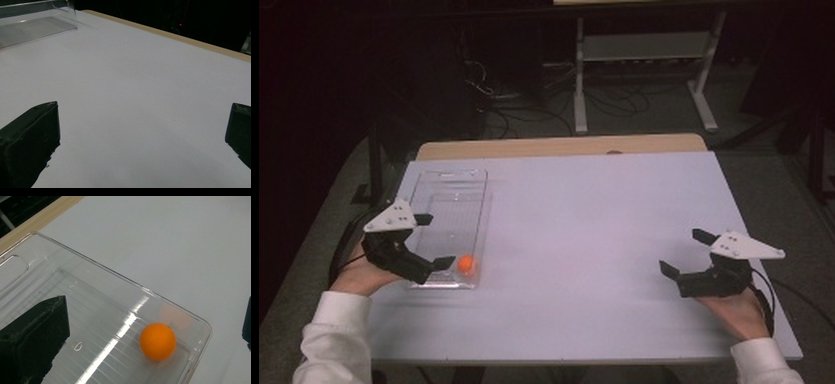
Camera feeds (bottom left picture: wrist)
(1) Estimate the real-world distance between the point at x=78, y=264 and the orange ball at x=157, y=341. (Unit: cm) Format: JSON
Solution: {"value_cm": 20.5}
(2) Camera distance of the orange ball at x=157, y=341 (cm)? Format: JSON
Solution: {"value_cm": 18.0}
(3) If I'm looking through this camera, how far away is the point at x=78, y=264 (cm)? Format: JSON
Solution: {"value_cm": 32.0}
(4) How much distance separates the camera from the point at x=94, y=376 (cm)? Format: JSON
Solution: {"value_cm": 21.1}
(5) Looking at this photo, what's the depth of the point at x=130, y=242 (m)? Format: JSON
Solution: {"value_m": 0.335}
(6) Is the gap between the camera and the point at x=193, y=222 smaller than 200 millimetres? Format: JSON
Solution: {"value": false}
